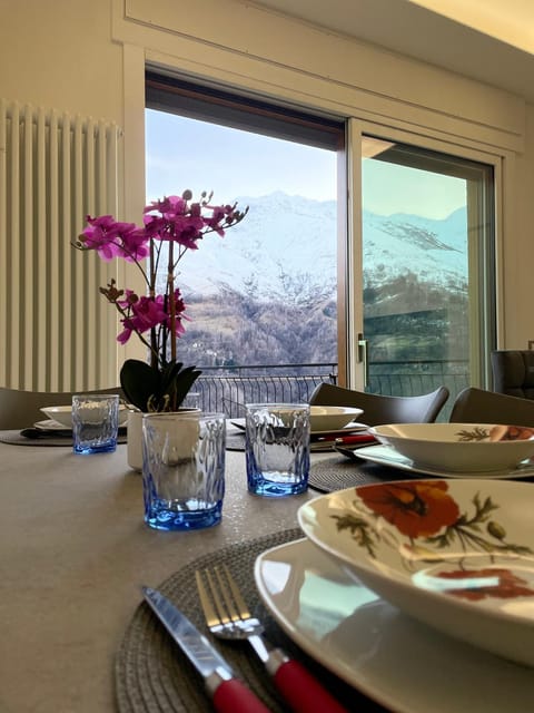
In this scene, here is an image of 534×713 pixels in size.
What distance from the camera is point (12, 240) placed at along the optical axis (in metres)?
2.48

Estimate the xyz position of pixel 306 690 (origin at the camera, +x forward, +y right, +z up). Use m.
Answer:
(0.26, 0.02, -0.15)

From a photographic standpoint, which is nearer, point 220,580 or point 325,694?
point 325,694

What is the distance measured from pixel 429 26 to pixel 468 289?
5.82 ft

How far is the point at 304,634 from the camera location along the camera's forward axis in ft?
0.96

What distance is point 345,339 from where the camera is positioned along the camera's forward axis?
359cm

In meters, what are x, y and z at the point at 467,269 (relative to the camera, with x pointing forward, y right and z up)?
(4.27, 1.47, 0.64)

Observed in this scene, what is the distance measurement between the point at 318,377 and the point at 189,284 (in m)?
1.90

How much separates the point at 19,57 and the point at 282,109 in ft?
4.76

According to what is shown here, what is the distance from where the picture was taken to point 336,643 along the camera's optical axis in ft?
0.95

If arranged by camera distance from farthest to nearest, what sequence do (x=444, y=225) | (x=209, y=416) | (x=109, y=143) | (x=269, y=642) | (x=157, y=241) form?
(x=444, y=225) → (x=109, y=143) → (x=157, y=241) → (x=209, y=416) → (x=269, y=642)

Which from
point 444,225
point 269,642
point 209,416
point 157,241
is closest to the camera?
point 269,642

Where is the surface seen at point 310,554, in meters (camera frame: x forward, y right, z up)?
(0.40, 0.03, -0.13)

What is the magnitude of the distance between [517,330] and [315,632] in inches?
176

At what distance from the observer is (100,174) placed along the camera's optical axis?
106 inches

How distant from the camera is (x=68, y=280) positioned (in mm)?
2596

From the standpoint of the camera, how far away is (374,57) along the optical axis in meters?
3.52

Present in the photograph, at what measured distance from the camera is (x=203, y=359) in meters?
4.59

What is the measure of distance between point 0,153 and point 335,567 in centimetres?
261

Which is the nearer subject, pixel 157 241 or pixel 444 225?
pixel 157 241

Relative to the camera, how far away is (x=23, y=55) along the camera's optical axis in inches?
101

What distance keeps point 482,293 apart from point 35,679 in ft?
14.5

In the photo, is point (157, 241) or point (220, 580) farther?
point (157, 241)
